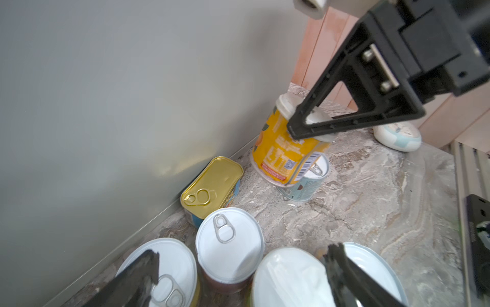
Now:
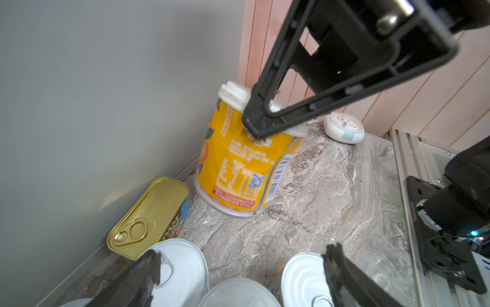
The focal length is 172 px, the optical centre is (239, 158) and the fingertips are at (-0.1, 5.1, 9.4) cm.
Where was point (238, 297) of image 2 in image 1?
[296, 261]
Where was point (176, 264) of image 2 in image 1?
[237, 228]
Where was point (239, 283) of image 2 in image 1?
[295, 252]
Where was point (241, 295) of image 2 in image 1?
[298, 260]
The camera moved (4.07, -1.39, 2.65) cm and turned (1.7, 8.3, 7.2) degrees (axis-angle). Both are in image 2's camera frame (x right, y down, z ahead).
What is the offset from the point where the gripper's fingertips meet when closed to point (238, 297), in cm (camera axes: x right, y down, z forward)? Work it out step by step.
Same point in image 1: (296, 261)
Lens distortion: small
Without the rotation = (296, 261) rotated by (-1.7, -8.3, -7.2) degrees = (283, 257)
Shift in x = 283 − 238 = 45 px
Pixels from centre = 283 − 239 = 44 px
Depth = (focal length × move right − pixels from centre × move ahead) ÷ shift = (172 × 4.07 − 44 × 2.65) ÷ 45 = (700.04 − 116.6) ÷ 45 = 583.44 ÷ 45 = 13.0 cm
Right of the camera ≈ -0.1 cm
Down from the camera ≈ 9.8 cm
From the fingertips = (right, down, depth) − fingertips = (-0.1, 9.8, 13.0) − (-0.1, 5.1, 9.4) = (0.0, 4.7, 3.6) cm
Between the fingers? no
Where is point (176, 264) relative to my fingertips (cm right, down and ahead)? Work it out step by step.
Same point in image 1: (237, 228)
Lens distortion: small
Without the rotation = (237, 228) rotated by (-1.7, -8.3, -7.2) degrees = (221, 236)
Shift in x = 221 − 176 = 45 px
Pixels from centre = 221 − 239 = -18 px
Depth = (focal length × move right − pixels from centre × move ahead) ÷ shift = (172 × 4.07 − (-18) × 2.65) ÷ 45 = (700.04 − (-47.7)) ÷ 45 = 747.74 ÷ 45 = 16.6 cm
Right of the camera ≈ -6.1 cm
Down from the camera ≈ 9.6 cm
From the fingertips = (right, down, depth) − fingertips = (-6.1, 9.6, 16.6) − (-0.1, 5.1, 9.4) = (-6.0, 4.5, 7.2) cm
Between the fingers? no
